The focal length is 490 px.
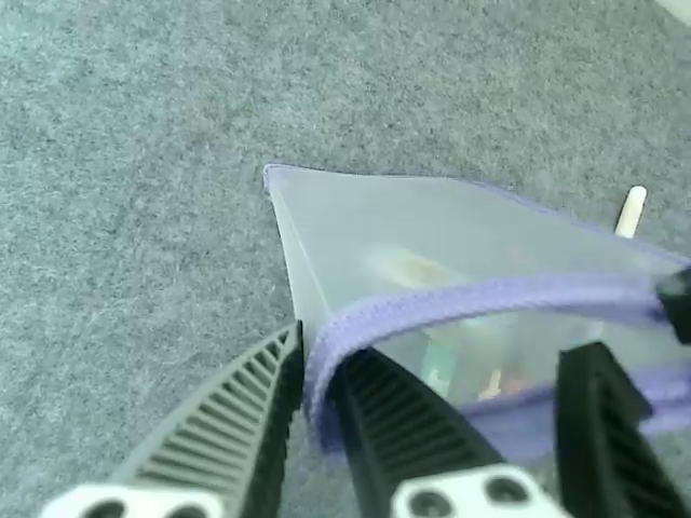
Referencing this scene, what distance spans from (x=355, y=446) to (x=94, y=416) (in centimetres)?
20.6

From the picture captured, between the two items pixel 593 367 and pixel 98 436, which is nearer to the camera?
pixel 593 367

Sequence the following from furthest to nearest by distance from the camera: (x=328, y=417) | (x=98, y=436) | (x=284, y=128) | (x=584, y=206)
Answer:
(x=584, y=206), (x=284, y=128), (x=98, y=436), (x=328, y=417)

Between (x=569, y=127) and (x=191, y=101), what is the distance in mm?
264

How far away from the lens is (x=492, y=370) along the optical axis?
296 millimetres

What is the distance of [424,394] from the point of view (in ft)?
0.339

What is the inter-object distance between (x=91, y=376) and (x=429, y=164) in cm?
23.4

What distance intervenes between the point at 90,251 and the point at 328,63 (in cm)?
18.0

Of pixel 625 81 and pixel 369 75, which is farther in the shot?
pixel 625 81

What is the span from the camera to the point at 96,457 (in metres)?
0.249

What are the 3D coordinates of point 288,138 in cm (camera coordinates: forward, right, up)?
(29.7, -3.3, 7.3)

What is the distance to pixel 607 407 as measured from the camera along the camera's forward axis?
0.099 m

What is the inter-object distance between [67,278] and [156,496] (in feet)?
0.714

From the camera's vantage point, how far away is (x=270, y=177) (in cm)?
29.1

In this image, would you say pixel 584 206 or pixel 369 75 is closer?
pixel 369 75

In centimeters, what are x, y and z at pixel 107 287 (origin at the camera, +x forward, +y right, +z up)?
(25.9, -12.5, -1.6)

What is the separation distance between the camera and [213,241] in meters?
0.278

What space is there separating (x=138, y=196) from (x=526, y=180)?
0.828 ft

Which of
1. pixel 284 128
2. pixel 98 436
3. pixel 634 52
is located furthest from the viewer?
pixel 634 52

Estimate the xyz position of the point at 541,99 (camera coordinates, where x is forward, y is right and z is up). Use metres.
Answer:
(0.354, 0.143, 0.114)

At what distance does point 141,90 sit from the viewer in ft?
0.902

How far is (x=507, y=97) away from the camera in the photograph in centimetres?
34.6

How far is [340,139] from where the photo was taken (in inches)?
12.07
